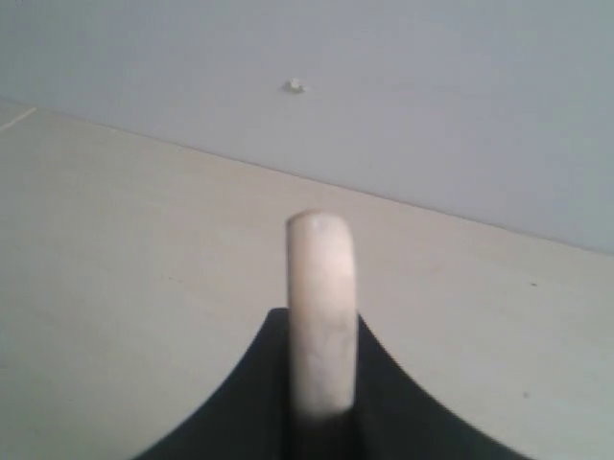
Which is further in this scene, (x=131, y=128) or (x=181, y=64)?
(x=131, y=128)

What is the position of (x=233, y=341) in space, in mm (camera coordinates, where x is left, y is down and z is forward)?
(64, 116, 423)

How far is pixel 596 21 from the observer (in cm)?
32.5

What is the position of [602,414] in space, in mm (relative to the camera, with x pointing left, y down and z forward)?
(-215, 147, 344)

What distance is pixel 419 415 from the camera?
0.071 m

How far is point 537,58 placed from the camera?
360 mm

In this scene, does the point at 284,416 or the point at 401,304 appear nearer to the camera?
the point at 284,416

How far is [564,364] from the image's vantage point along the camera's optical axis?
374 millimetres

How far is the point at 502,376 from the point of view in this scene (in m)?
0.373

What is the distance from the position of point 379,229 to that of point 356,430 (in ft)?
1.408

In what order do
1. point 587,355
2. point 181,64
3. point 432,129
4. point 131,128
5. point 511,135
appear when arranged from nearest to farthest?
point 587,355
point 511,135
point 432,129
point 181,64
point 131,128

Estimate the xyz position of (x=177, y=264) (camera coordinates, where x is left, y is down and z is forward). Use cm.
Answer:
(13.5, 5.6, 49.9)

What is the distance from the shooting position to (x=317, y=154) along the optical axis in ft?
1.781

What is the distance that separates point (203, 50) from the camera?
1.706 feet

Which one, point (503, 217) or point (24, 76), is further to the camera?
point (24, 76)

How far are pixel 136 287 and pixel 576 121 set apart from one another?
0.426m

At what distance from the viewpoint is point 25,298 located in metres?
0.490

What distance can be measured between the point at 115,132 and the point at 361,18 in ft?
1.453

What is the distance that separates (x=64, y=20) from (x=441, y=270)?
1.791ft

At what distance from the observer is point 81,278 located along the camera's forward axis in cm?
50.1

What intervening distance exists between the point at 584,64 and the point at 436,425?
362 mm

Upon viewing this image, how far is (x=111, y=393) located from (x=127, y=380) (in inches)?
0.58

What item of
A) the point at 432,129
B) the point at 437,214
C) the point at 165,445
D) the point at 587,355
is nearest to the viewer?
the point at 165,445
